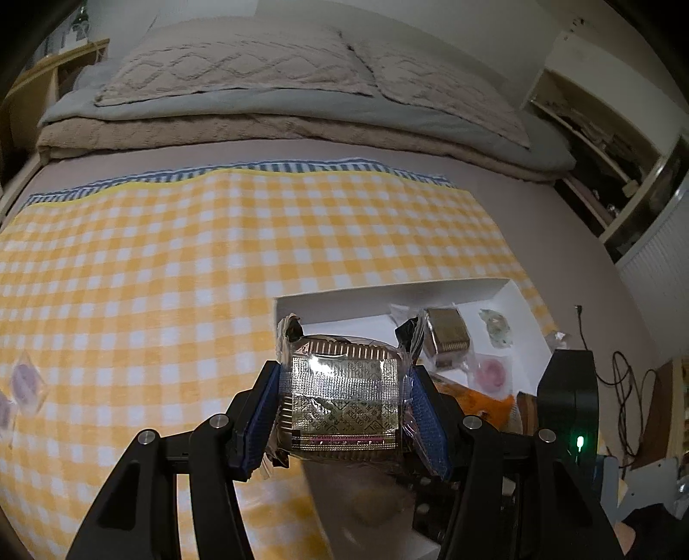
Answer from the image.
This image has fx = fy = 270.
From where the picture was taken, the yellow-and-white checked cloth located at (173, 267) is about 9.5 in away.
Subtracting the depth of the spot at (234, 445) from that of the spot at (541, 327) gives 10.6 in.
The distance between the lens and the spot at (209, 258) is 10.1 in.
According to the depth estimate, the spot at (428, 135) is 23.0 in from the camera.
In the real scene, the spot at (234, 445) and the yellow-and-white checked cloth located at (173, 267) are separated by 9.3 in, point to point.
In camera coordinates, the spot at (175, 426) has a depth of 6.5 in.
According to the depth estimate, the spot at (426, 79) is 22.3 in from the camera.
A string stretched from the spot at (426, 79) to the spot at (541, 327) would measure 27.9 in.
